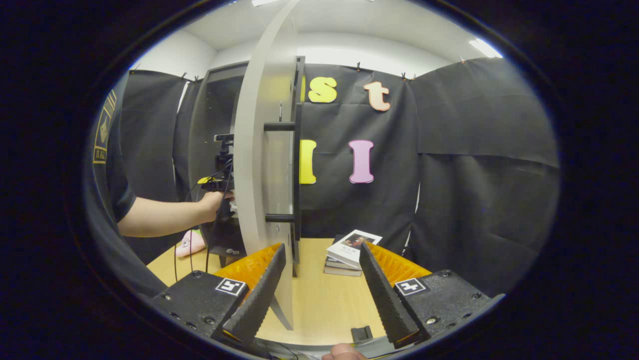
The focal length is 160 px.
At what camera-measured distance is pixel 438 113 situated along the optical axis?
2.333 feet

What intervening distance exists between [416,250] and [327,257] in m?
0.747

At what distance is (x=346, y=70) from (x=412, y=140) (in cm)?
72.7

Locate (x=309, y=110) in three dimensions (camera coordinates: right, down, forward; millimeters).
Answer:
(-67, -510, 891)

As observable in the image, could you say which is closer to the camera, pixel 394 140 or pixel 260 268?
pixel 260 268

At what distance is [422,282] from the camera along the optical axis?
6.2 centimetres

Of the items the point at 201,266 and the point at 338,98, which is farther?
the point at 338,98

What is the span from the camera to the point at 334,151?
0.942m

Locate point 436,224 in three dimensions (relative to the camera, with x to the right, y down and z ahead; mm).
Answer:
(719, 283, 776)

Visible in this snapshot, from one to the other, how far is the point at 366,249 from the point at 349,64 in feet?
4.214

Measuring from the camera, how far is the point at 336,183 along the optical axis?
965 mm

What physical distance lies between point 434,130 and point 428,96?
0.290 m

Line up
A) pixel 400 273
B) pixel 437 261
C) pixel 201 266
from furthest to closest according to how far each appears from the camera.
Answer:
pixel 437 261
pixel 201 266
pixel 400 273

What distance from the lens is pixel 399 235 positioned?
3.284 feet

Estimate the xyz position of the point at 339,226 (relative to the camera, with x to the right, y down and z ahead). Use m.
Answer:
(0.123, 0.309, 0.998)

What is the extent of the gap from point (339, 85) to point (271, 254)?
1117 mm

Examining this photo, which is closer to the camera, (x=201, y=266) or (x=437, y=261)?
(x=201, y=266)

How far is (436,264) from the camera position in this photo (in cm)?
70.3

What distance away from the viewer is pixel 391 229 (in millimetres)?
999

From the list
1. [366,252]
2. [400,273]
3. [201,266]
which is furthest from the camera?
[201,266]

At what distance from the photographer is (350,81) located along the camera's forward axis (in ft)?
2.858

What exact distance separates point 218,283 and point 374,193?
0.997m

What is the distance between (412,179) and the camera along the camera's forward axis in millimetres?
951
